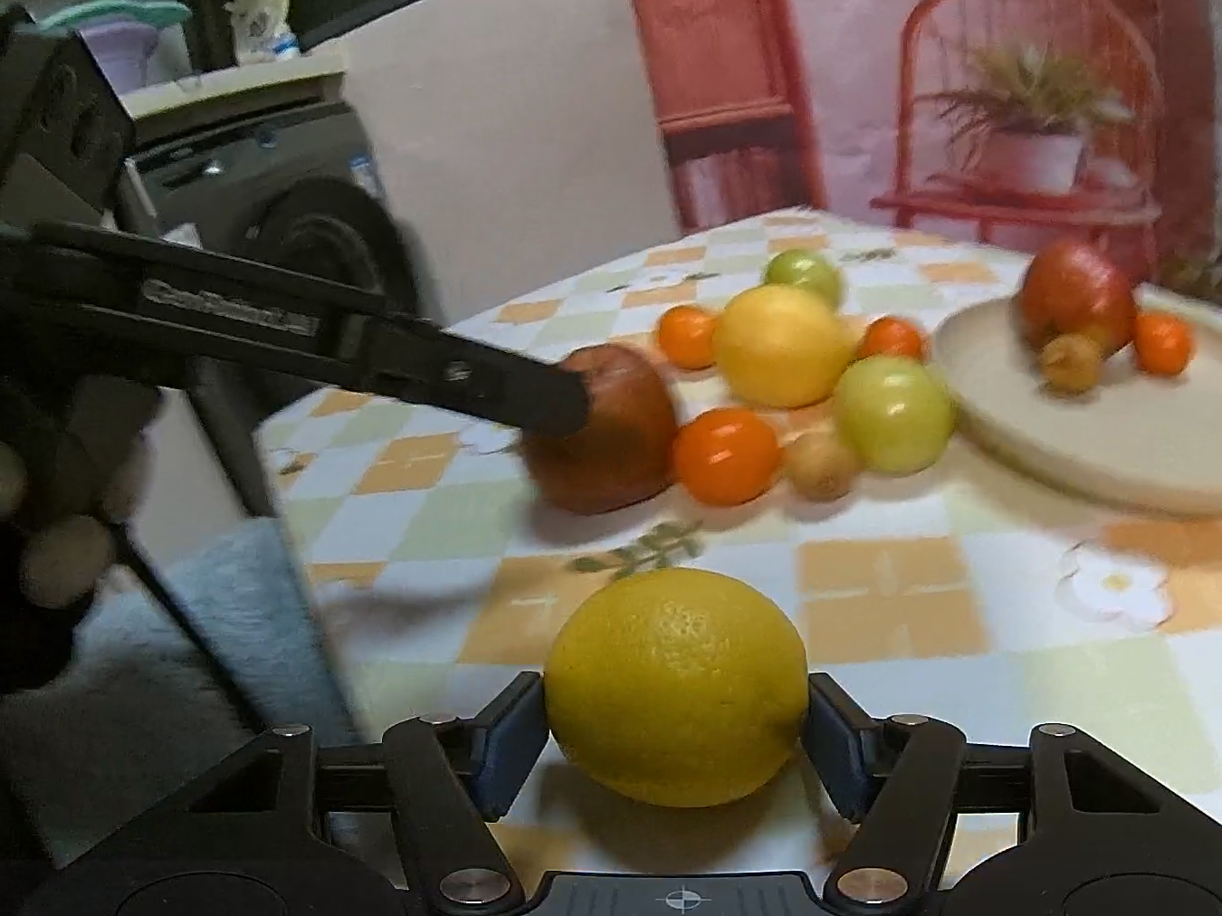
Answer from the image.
Query: Is it accurate to tell a viewer of this photo that the green fruit at <894, 414> sits on the right side of the lemon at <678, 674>?
Result: Yes.
Query: If the lemon got shoved toward the green fruit at <894, 414>, would it move to the right from the camera's view?
Result: Yes.
Query: At a constant speed, which of the green fruit at <894, 414> or the lemon would the camera reach sooner if heading straight for it?
Result: The lemon.
Query: If the camera were focused on the lemon, would switching to the green fruit at <894, 414> mean focusing farther away?
Result: Yes.
